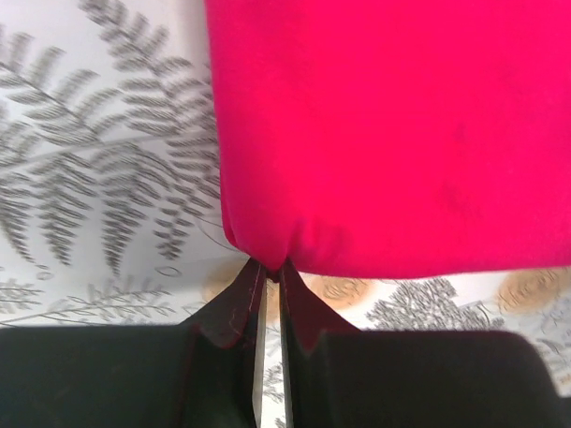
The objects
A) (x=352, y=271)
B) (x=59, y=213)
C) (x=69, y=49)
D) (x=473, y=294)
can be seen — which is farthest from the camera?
(x=473, y=294)

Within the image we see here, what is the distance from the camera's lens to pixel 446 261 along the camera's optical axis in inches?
6.45

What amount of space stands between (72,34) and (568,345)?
29.4 cm

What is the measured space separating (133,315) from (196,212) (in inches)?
2.27

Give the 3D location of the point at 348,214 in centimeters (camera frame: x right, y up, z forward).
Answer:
(2.4, 0.0, 14.2)

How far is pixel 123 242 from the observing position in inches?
5.29

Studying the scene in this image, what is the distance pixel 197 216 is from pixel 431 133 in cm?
8.9

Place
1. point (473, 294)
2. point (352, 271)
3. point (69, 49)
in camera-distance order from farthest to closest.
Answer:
point (473, 294) → point (352, 271) → point (69, 49)

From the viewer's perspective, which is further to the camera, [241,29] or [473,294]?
[473,294]

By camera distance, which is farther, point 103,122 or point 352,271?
point 352,271

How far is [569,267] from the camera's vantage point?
0.616ft

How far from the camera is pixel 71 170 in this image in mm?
118

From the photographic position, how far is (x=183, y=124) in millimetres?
117

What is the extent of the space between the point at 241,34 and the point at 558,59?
106mm

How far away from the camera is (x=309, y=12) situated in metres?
0.104

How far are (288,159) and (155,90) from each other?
0.047 metres

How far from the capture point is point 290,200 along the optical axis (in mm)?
133

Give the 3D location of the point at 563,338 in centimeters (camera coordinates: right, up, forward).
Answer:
(16.6, -7.4, 22.1)

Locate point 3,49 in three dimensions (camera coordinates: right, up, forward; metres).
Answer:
(-0.077, 0.045, 0.097)

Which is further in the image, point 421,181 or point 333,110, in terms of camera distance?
point 421,181

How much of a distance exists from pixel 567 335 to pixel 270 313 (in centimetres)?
18.4

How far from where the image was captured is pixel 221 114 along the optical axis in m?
0.115

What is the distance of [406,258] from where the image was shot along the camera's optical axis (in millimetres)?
158
